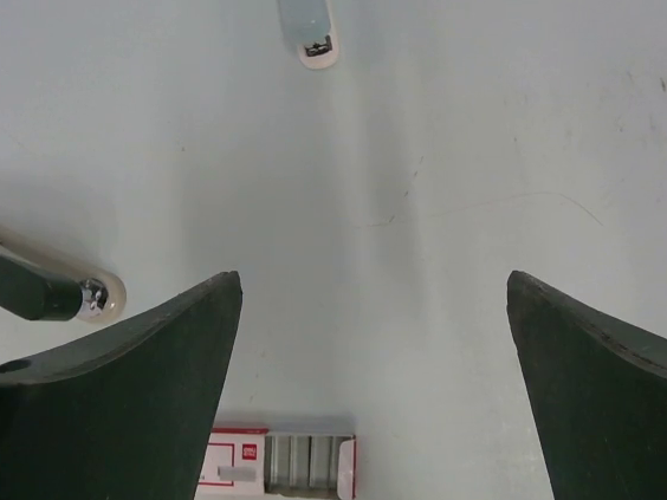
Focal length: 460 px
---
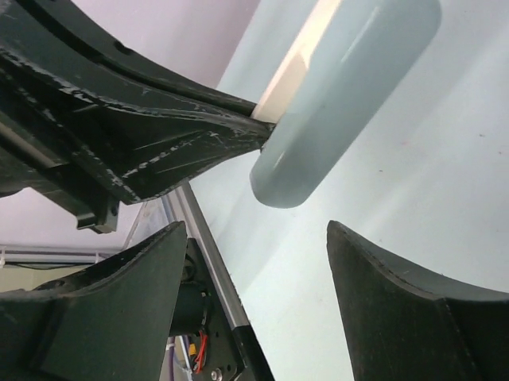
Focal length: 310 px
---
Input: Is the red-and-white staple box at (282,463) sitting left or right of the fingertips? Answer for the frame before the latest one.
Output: left
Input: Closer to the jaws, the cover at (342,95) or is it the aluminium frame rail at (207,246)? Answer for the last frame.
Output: cover
